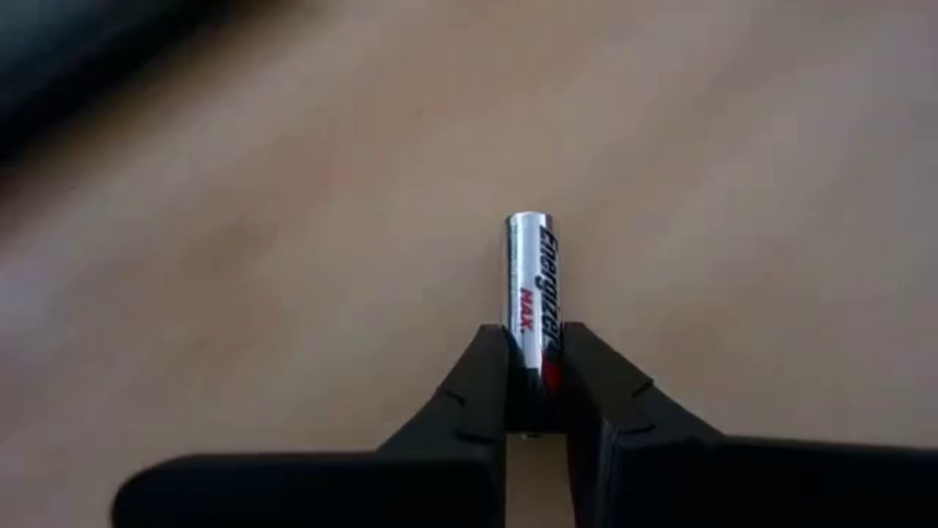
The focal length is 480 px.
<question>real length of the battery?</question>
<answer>About 4.8 cm</answer>
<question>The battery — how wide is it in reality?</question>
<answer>About 1.3 cm</answer>
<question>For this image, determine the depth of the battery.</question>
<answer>About 10.5 cm</answer>
